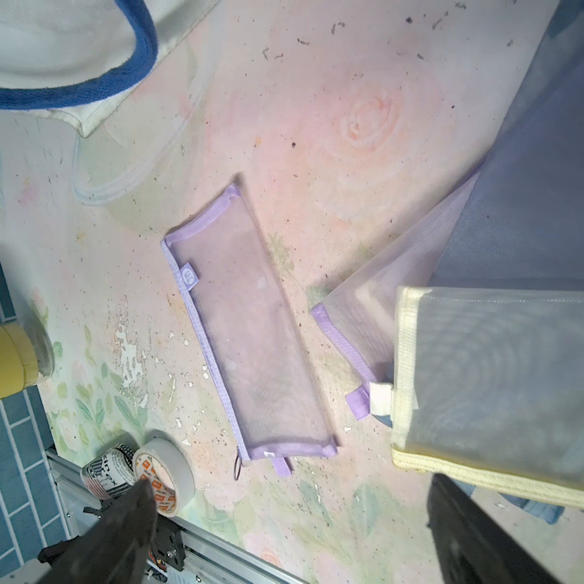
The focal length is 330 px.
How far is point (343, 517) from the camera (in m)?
0.30
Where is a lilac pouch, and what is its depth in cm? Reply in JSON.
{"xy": [215, 250], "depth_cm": 30.3}
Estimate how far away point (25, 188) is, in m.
0.47
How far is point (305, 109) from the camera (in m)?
0.23
